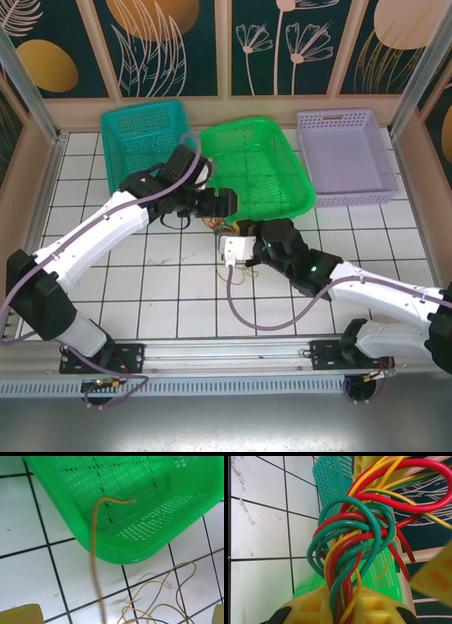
- Would the green basket at 130,472 remain out ahead of the end effector after it moves 20 centimetres forward? Yes or no?
- Yes.
- Relative to the gripper's current aim, how far over and up or down is the green basket at 130,472?
- Right 0.7 centimetres, up 3.2 centimetres.
